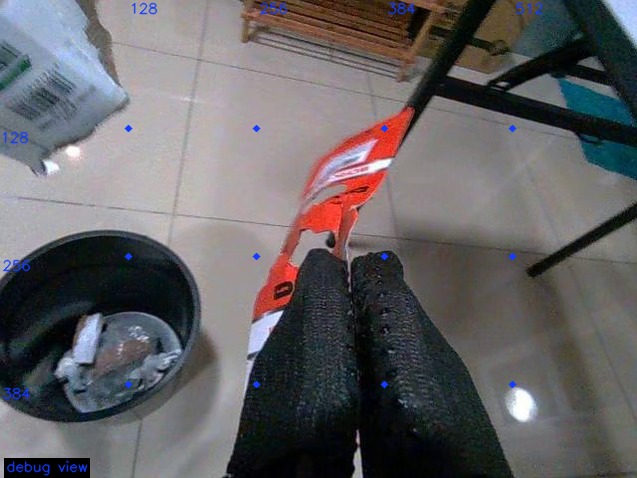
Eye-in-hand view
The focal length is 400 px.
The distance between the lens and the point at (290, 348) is 61 millimeters.
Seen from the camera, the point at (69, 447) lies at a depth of 610 millimeters.
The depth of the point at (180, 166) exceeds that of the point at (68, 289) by 321 millimeters.
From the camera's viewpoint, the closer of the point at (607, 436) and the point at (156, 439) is the point at (156, 439).
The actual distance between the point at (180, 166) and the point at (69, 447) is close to 569 millimeters.
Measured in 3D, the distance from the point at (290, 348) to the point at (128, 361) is 683 millimeters.
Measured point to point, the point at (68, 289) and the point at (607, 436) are 1060 millimeters apart.
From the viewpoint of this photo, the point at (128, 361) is 645 millimeters away.
